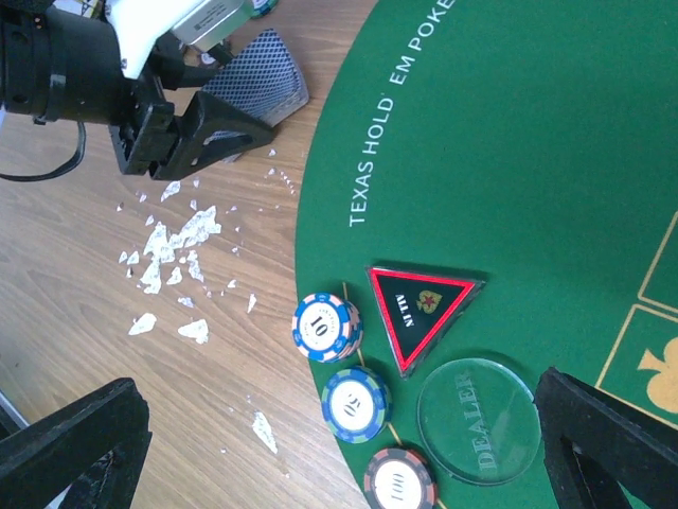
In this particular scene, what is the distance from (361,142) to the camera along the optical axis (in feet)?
0.892

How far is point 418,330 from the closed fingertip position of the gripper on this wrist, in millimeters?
133

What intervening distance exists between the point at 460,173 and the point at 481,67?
6.4 cm

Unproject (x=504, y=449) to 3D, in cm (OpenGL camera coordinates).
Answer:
(7.9, -9.3, -19.8)

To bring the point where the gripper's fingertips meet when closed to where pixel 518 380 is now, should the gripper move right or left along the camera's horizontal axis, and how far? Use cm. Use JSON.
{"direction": "right", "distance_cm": 8.6}

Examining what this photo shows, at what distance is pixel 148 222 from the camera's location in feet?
1.230

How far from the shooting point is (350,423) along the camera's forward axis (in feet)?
0.751

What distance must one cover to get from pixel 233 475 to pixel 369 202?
207 millimetres

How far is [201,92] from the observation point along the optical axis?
239 mm

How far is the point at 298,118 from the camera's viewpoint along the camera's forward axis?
306 millimetres

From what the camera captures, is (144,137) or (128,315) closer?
(144,137)

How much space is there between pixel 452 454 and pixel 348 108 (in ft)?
0.723

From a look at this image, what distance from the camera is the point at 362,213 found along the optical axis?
0.863ft

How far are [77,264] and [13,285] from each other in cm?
13.7

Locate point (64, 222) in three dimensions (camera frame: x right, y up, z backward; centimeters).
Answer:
(-30.5, 3.8, -45.3)

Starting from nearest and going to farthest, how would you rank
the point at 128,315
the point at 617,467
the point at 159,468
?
the point at 617,467 < the point at 159,468 < the point at 128,315

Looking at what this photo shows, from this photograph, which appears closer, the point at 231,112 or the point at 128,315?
the point at 231,112

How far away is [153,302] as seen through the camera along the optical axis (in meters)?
0.354

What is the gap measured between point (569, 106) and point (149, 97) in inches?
8.70

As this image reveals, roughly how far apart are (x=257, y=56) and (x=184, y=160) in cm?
9.6

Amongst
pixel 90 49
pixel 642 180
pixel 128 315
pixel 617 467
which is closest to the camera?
pixel 617 467

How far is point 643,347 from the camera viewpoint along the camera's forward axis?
0.181 meters

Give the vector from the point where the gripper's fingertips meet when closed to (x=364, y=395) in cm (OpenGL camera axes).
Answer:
(1.3, -4.3, -13.2)

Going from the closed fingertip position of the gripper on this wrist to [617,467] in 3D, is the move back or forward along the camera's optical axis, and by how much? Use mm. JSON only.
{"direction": "back", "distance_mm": 27}

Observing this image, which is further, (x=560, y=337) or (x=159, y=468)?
(x=159, y=468)

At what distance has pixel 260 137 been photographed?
0.980 ft

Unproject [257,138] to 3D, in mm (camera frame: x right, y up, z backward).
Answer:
(-60, 85, -298)
